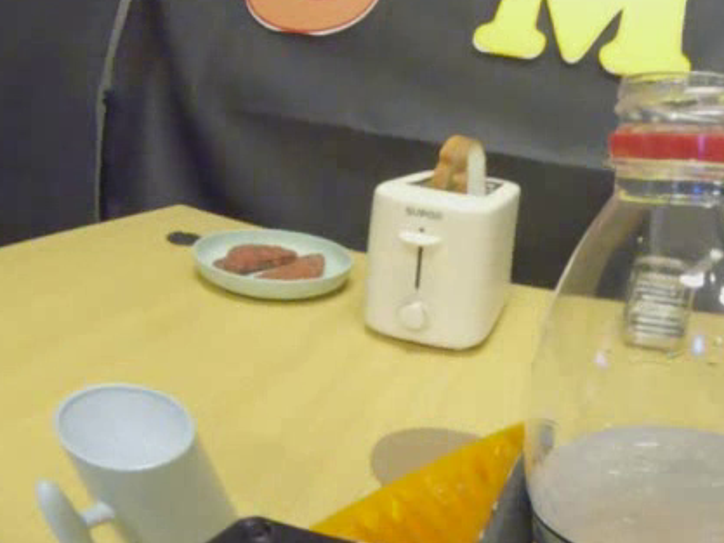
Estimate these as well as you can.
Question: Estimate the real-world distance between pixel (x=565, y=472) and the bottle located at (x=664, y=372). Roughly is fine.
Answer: about 3 centimeters

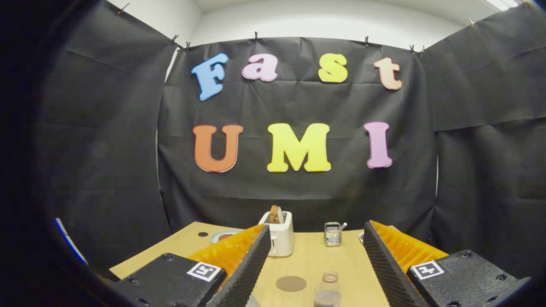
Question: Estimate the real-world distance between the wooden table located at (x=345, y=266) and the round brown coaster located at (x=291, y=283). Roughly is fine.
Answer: about 21 centimeters

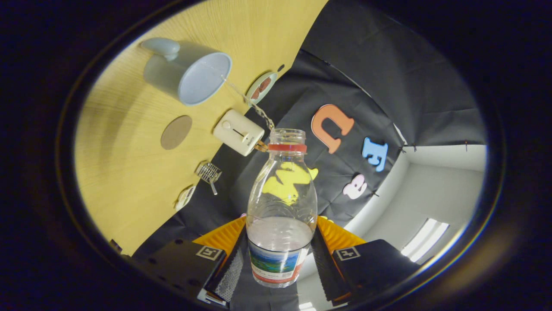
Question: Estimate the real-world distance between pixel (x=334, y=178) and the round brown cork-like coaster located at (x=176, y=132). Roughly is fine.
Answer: about 105 centimeters

